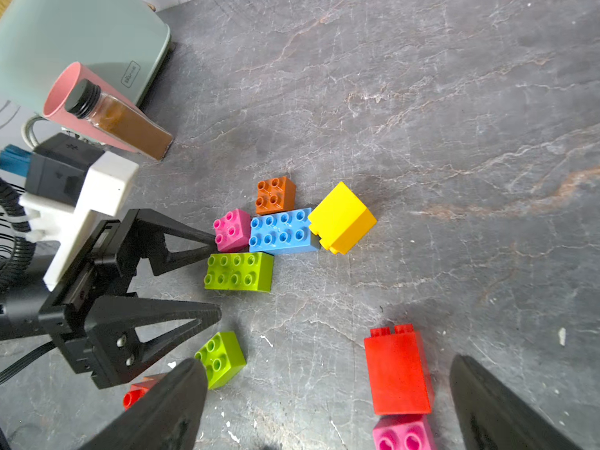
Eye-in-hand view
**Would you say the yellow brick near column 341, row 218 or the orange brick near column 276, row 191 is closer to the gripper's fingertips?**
the yellow brick

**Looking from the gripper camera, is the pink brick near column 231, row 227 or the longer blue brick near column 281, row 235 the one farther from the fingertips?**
the pink brick

